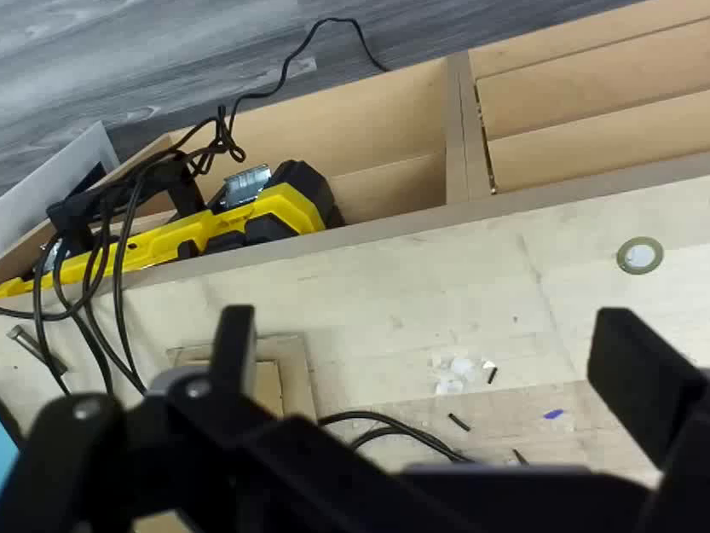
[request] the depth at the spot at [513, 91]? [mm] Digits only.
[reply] 993
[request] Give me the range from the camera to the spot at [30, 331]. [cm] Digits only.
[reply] 49.6
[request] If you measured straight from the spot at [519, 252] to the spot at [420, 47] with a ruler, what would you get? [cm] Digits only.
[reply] 92.7
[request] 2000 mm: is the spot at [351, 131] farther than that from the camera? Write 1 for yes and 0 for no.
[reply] 0
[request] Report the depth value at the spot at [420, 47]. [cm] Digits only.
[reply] 124.0
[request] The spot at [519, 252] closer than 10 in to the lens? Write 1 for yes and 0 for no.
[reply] 0
